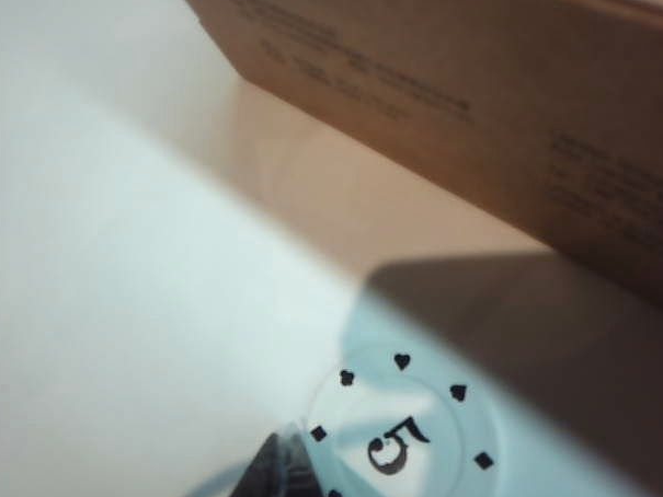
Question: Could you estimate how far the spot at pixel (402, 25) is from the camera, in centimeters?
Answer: 6.0 cm

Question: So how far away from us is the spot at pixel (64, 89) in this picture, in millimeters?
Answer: 153 mm

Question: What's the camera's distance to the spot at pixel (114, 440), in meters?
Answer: 0.115 m

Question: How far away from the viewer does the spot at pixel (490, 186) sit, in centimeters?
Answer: 8.5 cm

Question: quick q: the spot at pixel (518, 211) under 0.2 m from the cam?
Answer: yep

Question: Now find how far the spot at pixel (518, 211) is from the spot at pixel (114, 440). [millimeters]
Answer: 100 mm

